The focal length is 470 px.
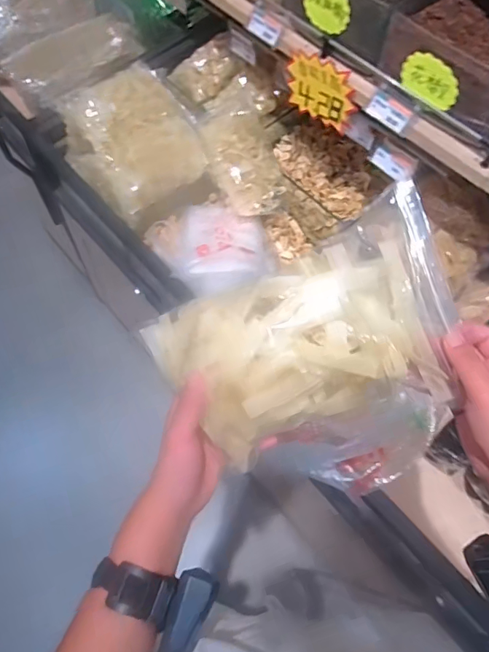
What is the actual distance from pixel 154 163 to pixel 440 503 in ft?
2.986

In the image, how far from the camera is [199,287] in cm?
98.2

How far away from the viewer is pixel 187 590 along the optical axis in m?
0.396

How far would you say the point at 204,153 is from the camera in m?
1.074

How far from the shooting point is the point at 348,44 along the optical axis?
0.900 metres

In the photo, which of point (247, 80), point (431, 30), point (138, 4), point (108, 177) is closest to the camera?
point (431, 30)

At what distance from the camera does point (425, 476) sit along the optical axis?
3.031ft

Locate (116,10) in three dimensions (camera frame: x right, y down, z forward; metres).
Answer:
(-0.416, -1.025, 1.504)

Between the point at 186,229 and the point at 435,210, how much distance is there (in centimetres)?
56.6

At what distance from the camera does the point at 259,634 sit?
438mm

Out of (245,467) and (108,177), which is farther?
(108,177)

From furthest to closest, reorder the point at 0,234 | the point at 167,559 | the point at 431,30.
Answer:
the point at 0,234 → the point at 431,30 → the point at 167,559

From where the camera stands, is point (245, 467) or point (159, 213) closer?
point (245, 467)

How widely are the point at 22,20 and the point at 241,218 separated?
3.104 feet

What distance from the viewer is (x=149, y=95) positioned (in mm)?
1065

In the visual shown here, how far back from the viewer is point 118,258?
1195 mm

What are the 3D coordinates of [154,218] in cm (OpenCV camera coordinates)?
(-20.9, -24.8, 107.3)

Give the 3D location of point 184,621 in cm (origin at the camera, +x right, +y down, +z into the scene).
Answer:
(-5.2, 24.9, 39.2)

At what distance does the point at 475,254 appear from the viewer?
103.1cm

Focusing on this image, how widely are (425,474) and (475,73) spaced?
0.713m

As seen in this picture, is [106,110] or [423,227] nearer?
[423,227]

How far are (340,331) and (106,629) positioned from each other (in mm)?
309

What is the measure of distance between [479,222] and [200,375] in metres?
0.854
